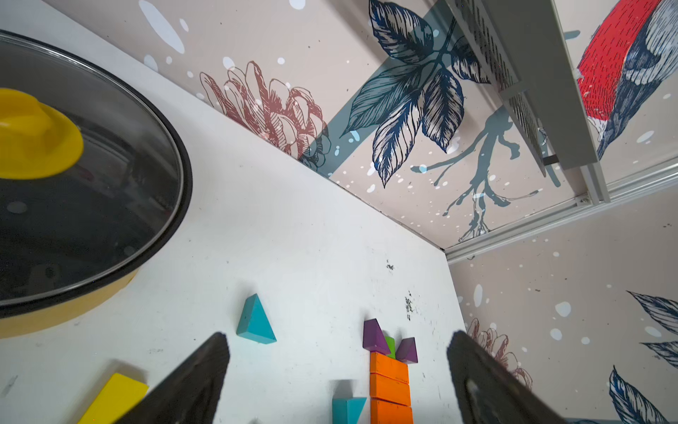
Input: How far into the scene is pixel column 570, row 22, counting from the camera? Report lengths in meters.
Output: Roughly 0.355 m.
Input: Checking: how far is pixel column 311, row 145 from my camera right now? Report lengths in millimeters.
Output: Roughly 509 mm.
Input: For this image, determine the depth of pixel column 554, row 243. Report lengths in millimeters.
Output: Roughly 664 mm.
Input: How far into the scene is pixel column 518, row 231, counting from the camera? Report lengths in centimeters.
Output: Roughly 73.4 cm.
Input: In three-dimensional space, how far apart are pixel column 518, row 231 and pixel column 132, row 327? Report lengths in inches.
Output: Roughly 35.8 in.
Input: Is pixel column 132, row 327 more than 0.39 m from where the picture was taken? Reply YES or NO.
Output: NO.
